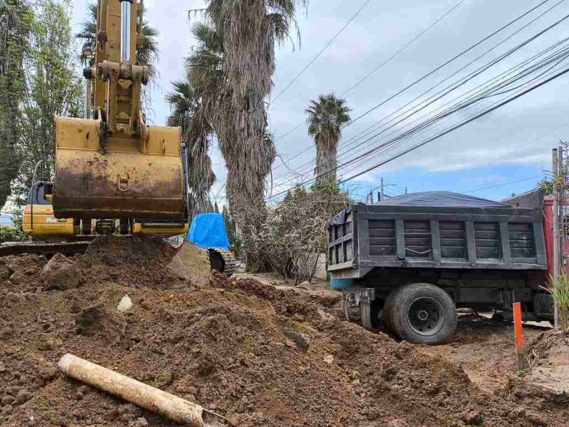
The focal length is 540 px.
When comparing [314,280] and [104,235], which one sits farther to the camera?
[314,280]

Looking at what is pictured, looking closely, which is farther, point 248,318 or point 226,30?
point 226,30

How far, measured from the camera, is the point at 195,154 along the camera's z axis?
21.6 metres

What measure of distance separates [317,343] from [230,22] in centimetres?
1522

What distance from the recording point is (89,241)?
8930 millimetres

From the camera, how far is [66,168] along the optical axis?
5.85 m

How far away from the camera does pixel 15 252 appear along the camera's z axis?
27.8ft

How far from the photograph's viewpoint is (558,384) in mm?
4612

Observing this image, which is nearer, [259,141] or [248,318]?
[248,318]

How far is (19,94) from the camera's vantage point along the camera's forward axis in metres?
19.2

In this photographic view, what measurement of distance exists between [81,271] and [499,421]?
4496 millimetres

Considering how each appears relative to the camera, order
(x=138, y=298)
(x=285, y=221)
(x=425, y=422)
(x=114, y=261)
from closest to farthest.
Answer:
(x=425, y=422) < (x=138, y=298) < (x=114, y=261) < (x=285, y=221)

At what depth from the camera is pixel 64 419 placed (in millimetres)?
3473

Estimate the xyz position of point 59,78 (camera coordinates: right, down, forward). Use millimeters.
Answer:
(-7825, -4693, 18614)

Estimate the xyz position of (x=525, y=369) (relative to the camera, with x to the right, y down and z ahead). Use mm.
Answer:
(2363, 1535, 5248)

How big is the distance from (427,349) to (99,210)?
4.60 meters

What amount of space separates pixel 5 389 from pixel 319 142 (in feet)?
83.8

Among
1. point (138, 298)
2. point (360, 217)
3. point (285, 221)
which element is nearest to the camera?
point (138, 298)

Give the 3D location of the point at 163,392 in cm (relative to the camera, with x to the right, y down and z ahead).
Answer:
(-83, 122, 362)

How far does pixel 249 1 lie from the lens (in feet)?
60.0

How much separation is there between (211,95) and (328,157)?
30.4 ft

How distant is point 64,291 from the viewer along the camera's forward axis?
5610mm

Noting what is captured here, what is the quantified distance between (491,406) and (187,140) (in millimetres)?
18888
